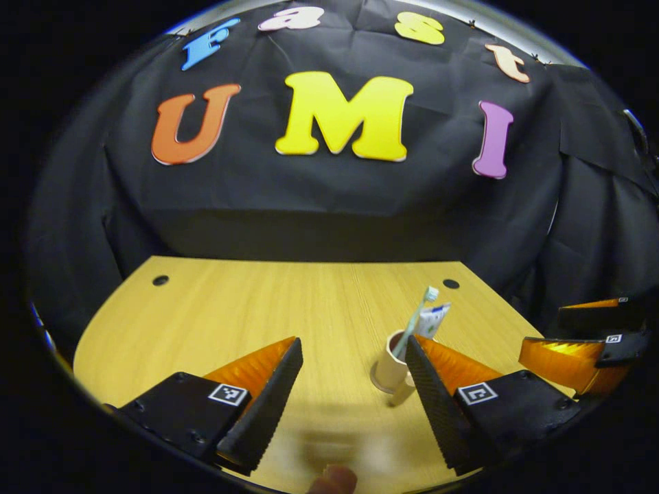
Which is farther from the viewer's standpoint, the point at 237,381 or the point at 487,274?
the point at 487,274

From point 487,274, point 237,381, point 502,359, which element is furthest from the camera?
point 487,274

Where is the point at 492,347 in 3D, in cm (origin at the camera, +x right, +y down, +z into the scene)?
(37.3, 27.0, 35.6)

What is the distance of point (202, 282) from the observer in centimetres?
55.0

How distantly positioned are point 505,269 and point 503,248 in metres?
0.130

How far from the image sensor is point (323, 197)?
56.3 cm

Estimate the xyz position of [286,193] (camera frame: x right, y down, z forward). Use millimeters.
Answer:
(-114, -157, 553)

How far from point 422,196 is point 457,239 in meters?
0.217

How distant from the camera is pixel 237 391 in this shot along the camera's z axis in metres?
0.068

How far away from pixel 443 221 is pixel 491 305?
1.091 ft

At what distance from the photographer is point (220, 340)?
0.389 metres

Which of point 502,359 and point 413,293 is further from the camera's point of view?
point 413,293

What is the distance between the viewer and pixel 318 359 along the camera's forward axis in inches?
15.50

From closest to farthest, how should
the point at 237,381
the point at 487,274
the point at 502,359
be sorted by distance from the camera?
the point at 237,381 < the point at 502,359 < the point at 487,274

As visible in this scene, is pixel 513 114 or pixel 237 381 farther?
pixel 513 114

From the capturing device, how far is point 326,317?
0.487 metres

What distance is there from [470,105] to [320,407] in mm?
922

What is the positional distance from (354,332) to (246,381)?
0.404m

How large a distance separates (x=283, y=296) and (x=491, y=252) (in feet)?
2.419

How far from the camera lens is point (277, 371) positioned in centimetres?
9.7

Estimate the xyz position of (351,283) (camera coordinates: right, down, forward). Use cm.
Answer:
(5.9, 11.6, 59.8)

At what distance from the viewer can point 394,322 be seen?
47.3cm

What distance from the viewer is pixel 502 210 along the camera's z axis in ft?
1.905
